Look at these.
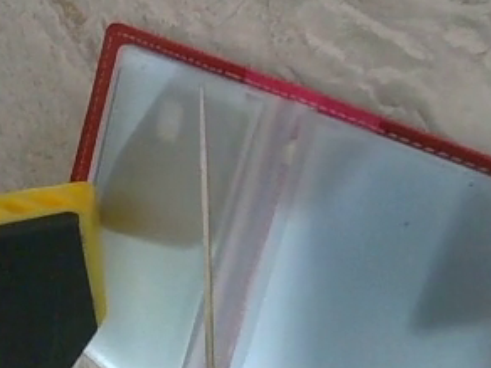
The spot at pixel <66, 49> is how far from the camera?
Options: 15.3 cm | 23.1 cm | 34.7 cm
23.1 cm
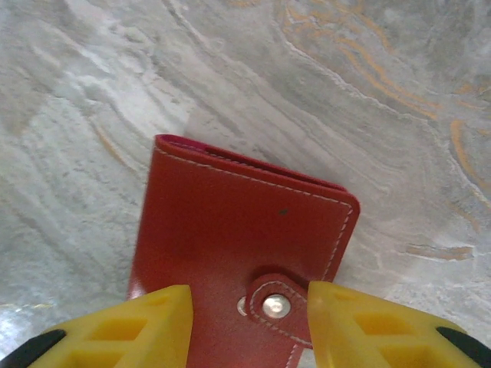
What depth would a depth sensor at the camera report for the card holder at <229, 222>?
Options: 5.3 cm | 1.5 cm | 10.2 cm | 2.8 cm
10.2 cm
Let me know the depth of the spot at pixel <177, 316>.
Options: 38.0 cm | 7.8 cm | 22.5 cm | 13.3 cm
7.8 cm
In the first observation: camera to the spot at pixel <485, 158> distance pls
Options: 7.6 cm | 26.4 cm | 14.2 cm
14.2 cm
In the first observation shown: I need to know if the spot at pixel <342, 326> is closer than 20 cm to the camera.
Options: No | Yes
Yes
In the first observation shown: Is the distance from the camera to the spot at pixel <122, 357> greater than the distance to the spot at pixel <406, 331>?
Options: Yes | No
Yes
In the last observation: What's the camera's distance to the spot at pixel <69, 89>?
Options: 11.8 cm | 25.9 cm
11.8 cm
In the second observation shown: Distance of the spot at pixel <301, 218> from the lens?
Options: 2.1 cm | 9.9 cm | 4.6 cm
9.9 cm
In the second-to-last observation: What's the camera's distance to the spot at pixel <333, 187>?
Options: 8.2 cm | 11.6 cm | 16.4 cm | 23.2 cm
16.4 cm
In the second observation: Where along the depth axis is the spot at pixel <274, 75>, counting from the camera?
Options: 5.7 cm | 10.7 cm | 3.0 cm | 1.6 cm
10.7 cm
